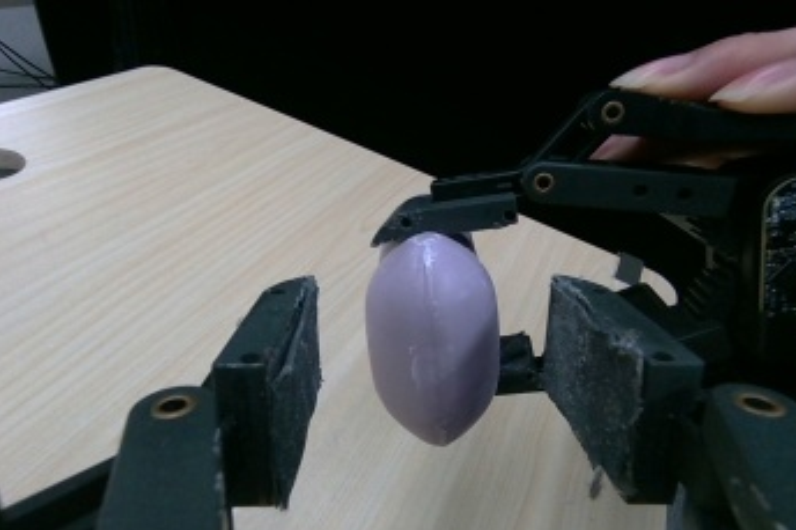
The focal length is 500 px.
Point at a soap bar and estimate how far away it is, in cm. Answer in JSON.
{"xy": [431, 299], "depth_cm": 10.7}
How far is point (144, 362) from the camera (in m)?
0.279
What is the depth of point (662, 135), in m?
0.118
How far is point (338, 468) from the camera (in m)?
0.255
